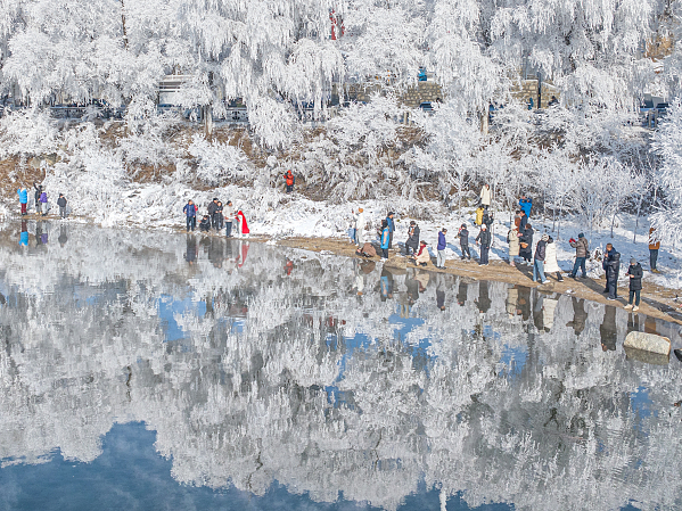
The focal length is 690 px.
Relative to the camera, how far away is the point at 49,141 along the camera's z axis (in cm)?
4016

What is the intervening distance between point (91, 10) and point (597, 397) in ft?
126

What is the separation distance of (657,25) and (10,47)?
116 ft

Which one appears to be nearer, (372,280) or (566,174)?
(372,280)

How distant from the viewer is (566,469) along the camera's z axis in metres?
11.1

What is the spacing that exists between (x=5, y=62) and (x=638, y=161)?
3534 cm

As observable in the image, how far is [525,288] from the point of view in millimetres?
21837

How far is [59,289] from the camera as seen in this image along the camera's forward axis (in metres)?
20.6

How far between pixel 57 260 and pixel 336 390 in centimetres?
1544

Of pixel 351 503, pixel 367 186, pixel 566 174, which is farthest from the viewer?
pixel 367 186

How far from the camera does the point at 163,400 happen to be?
42.9ft

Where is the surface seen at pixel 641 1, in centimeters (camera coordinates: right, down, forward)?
(1392, -1184, 3243)

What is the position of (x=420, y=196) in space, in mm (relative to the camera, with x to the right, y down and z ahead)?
(3704, -2832, 32846)

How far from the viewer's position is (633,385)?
14212 mm

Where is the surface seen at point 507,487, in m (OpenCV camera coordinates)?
(2.39, 3.35, 10.64)

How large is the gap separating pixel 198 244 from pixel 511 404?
59.6 ft

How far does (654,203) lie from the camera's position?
92.5 feet

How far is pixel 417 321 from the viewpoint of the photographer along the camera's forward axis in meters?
18.2

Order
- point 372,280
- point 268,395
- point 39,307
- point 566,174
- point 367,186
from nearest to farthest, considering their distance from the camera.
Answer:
point 268,395
point 39,307
point 372,280
point 566,174
point 367,186

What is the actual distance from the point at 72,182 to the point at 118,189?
3.20 m

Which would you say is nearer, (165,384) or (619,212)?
(165,384)

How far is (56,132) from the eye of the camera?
4185 centimetres

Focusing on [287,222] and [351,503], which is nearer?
[351,503]
